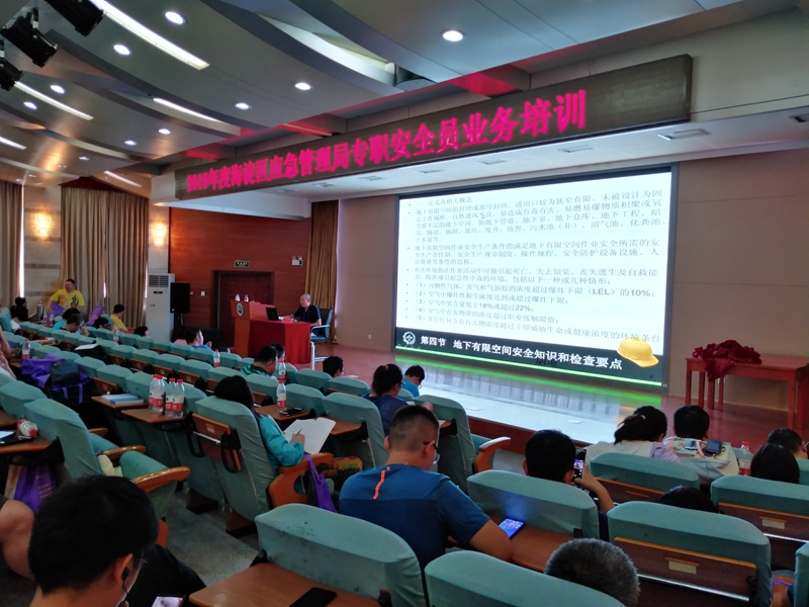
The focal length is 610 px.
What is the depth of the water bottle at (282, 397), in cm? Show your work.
Edge pixels: (280, 382), (281, 411)
Actual size across the view ≈ 21.9 cm
Apparent size = √((281 - 280)² + (411 - 382)²) = 29 px
Distance from the camera = focal length · actual size / apparent size = 610 · 21.9 / 29 = 460.7 cm
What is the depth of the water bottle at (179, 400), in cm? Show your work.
Edge pixels: (180, 379), (178, 417)
Actual size across the view ≈ 24.0 cm
Apparent size = √((180 - 178)² + (417 - 379)²) = 38 px
Distance from the camera = focal length · actual size / apparent size = 610 · 24.0 / 38 = 385.3 cm
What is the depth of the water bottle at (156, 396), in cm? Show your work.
Edge pixels: (157, 374), (155, 412)
Actual size across the view ≈ 24.7 cm
Apparent size = √((157 - 155)² + (412 - 374)²) = 38 px
Distance from the camera = focal length · actual size / apparent size = 610 · 24.7 / 38 = 396.5 cm
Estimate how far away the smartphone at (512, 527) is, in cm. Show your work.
Edge pixels: (508, 536), (523, 522)
Actual size across the view ≈ 8.0 cm
Apparent size = √((523 - 508)² + (536 - 522)²) = 21 px
Distance from the camera = focal length · actual size / apparent size = 610 · 8.0 / 21 = 232.4 cm
